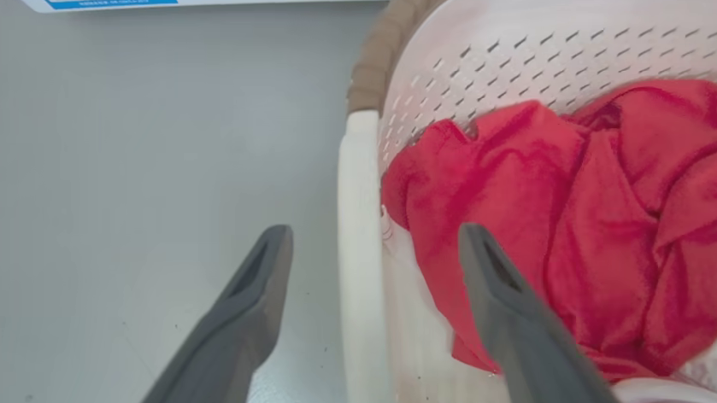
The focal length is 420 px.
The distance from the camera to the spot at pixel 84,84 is 26.0 centimeters.
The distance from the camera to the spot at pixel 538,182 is 22.4 centimeters.
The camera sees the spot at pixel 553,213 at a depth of 22.4 centimeters.
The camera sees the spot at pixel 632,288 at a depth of 19.8 centimeters.
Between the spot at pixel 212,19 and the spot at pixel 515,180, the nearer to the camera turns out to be the spot at pixel 515,180.
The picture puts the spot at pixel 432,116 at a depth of 22.2 centimeters.
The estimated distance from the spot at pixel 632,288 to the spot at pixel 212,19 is 28.4 centimeters.
